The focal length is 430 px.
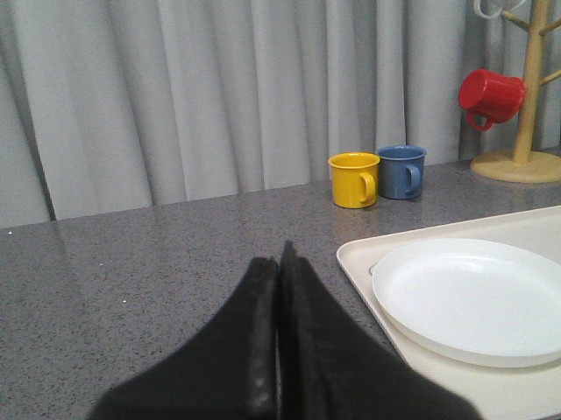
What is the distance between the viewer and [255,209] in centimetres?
68.8

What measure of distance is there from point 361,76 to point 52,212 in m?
0.574

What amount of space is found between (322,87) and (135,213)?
384 mm

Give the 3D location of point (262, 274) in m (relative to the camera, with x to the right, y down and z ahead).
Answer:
(-0.004, 0.020, 0.101)

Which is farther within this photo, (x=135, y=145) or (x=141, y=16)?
(x=135, y=145)

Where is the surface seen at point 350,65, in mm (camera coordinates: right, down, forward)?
(116, -212, 728)

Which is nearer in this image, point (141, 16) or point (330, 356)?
point (330, 356)

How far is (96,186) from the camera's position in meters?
0.703

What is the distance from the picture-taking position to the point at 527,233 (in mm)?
538

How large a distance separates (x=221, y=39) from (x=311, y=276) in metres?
0.650

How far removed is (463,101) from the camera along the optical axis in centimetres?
72.1

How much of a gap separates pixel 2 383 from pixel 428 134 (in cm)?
72.1

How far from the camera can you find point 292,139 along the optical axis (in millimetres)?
755

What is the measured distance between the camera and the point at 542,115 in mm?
826

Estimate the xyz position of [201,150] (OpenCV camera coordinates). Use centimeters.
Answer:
(-13.4, -6.8, 72.0)

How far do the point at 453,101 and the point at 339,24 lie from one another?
0.855 ft

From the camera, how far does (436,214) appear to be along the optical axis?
2.017 ft

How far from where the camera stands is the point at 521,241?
521 millimetres

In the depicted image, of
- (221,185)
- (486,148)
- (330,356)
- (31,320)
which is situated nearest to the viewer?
(330,356)

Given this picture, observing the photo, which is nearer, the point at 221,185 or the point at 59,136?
the point at 59,136

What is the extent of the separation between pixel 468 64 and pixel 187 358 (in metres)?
0.836

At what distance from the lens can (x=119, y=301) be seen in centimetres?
47.2

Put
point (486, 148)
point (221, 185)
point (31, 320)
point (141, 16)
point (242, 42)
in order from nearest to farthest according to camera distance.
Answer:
point (31, 320)
point (141, 16)
point (242, 42)
point (221, 185)
point (486, 148)
